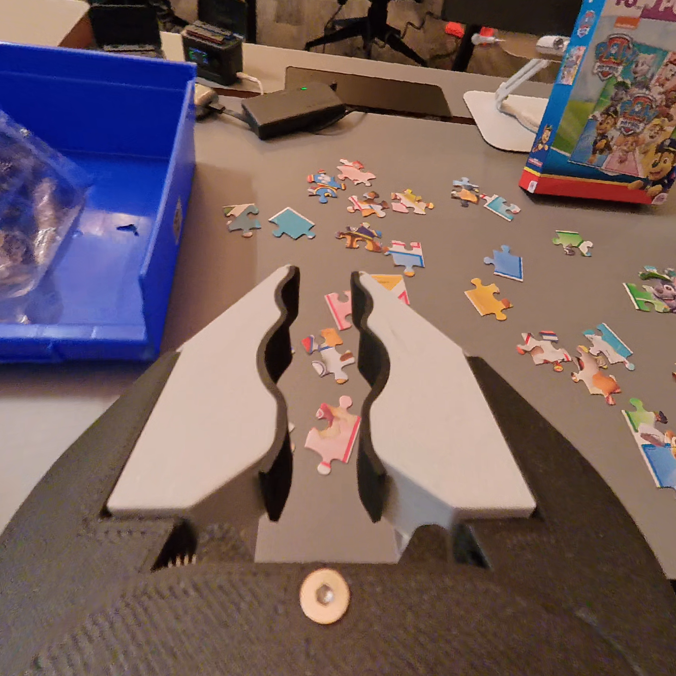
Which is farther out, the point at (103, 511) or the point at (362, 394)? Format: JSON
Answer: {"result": "point at (362, 394)"}
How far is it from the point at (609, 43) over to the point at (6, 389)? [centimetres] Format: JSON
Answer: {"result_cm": 63.8}
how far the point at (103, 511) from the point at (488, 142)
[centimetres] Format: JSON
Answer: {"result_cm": 65.2}
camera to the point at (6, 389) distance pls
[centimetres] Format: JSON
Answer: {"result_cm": 29.6}
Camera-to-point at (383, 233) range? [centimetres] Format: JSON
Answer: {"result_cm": 44.6}
